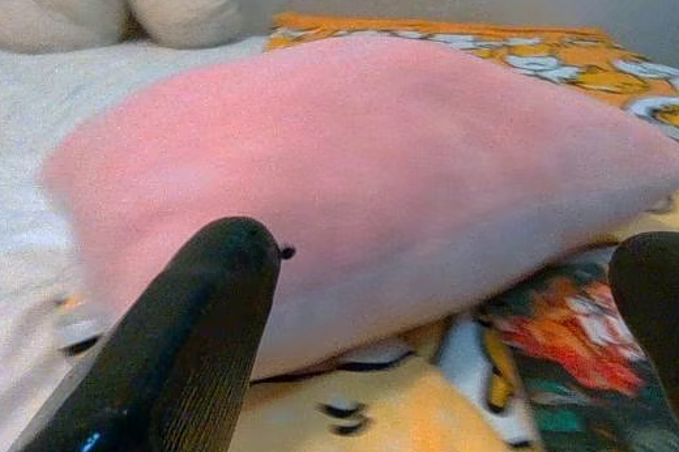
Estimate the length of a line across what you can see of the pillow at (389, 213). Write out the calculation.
Real size ≈ 16.9 cm
Opposite edges: (326, 40), (429, 319)
Size in the image = sqrt((429 - 326)^2 + (319 - 40)^2) = 297 px
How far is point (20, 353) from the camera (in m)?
0.317
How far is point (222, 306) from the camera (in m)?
0.074
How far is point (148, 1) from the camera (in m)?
1.050
